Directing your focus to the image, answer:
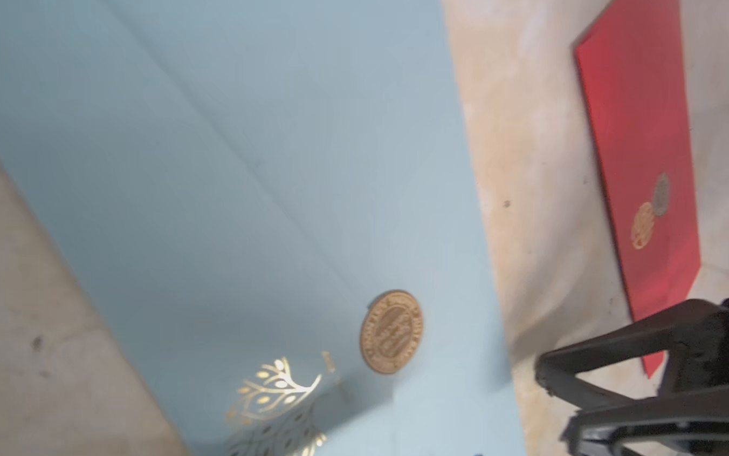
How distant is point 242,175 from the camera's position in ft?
0.270

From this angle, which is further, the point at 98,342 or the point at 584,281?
the point at 584,281

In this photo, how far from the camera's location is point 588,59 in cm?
16.1

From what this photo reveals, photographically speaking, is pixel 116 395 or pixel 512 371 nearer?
pixel 116 395

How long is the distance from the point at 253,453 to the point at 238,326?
0.032 metres

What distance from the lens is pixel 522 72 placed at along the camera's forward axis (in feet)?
0.454

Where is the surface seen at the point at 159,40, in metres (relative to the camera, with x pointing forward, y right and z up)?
(0.073, -0.039, 0.033)

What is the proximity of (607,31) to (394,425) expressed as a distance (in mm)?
179

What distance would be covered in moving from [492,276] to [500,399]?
52 millimetres

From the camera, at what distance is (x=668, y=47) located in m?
0.209

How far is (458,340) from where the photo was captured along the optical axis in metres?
0.129

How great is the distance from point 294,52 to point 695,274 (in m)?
0.350

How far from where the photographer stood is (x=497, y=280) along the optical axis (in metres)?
0.140

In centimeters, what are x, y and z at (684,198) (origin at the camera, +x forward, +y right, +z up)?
(25.2, 21.8, 1.8)

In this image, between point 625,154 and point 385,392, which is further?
point 625,154

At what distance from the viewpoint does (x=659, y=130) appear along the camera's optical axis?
0.214m

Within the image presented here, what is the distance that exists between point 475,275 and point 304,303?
0.224 ft

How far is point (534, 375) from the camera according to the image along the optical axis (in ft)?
0.532

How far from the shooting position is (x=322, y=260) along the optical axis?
9.5cm

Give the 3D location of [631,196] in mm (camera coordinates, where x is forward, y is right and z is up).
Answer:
(200, 144, 15)

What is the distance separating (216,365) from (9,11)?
0.225 feet

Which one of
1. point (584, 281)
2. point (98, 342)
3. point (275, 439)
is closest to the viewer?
point (98, 342)

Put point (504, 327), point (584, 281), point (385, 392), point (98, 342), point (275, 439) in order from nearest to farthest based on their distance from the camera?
point (98, 342)
point (275, 439)
point (385, 392)
point (504, 327)
point (584, 281)
